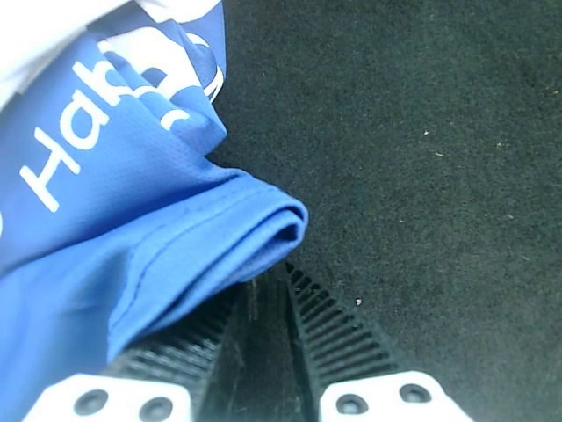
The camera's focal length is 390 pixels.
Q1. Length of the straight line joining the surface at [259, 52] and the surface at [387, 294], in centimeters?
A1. around 10 centimeters

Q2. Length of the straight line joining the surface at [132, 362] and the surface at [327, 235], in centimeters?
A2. around 7 centimeters

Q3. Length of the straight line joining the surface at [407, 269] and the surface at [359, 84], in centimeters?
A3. around 7 centimeters

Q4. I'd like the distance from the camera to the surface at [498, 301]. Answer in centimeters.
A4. around 13 centimeters

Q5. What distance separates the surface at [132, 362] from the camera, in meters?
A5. around 0.08 meters

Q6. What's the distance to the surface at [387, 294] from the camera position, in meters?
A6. around 0.13 meters

